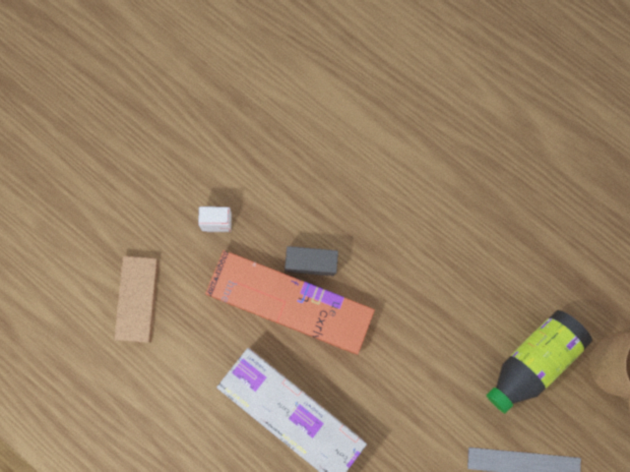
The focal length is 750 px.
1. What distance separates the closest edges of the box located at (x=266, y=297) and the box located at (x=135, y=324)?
0.064 meters
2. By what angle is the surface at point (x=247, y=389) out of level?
0 degrees
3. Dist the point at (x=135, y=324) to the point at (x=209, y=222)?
0.153 meters
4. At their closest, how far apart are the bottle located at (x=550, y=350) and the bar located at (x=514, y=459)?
0.049 meters
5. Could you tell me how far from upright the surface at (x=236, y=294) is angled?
90 degrees
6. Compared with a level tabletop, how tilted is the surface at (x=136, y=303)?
0 degrees
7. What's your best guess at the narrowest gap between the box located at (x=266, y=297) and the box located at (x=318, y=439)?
0.041 meters
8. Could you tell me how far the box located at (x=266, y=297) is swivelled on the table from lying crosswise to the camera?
21 degrees
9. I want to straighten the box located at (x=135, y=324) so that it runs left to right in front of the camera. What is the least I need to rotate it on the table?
86 degrees
